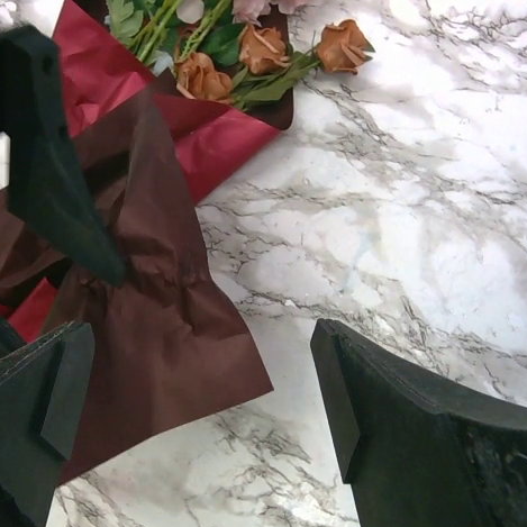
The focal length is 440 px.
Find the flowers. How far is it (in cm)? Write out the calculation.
Location: (261, 51)
Opposite edges: (241, 50), (287, 50)
Size in the image = 287 - 241 = 46 px
Actual size ≈ 4.0 cm
Distance from the camera = focal length × actual size / size in the image = 440 × 4.0 / 46 = 38.3 cm
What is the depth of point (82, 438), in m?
0.242
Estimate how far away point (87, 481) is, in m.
0.391
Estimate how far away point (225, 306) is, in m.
0.254
